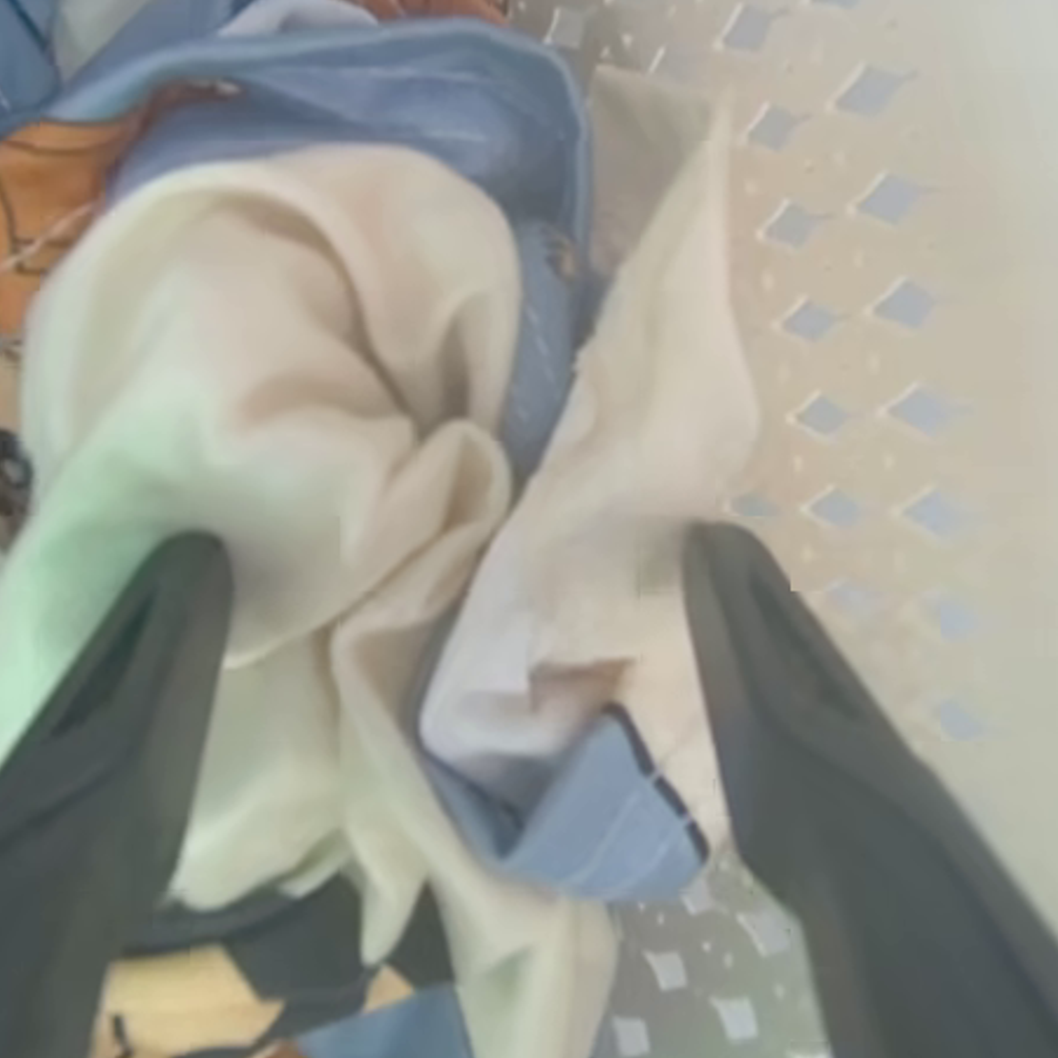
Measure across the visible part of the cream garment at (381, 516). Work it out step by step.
Physical size ≈ 6.5 cm
Edge pixels: (207, 906), (509, 232)
Size in the image = √((509 - 207)² + (906 - 232)²) = 739 px
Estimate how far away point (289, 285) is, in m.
0.094
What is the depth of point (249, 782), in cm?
9.5
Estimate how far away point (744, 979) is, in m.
0.153
